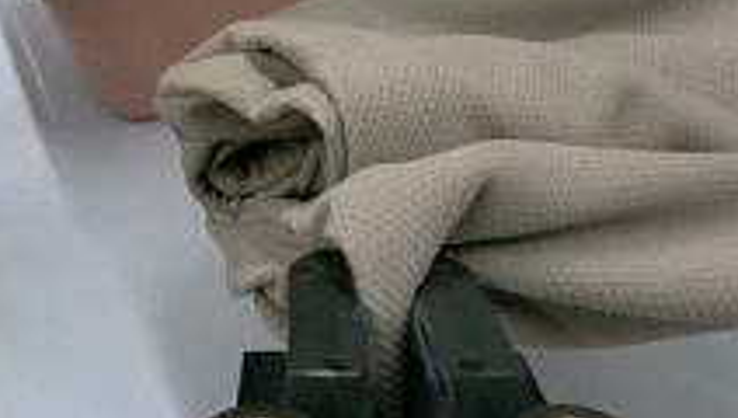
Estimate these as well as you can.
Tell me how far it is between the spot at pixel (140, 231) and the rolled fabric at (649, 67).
20.7 cm.

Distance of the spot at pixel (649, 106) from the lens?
12.2 cm.

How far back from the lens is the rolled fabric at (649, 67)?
12.9 cm.

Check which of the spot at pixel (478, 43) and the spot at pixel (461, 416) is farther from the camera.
The spot at pixel (478, 43).

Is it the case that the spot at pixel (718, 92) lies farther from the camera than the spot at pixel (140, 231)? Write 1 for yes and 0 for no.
0

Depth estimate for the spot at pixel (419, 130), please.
11.6 cm.

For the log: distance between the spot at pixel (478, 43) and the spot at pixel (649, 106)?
2.9 cm.

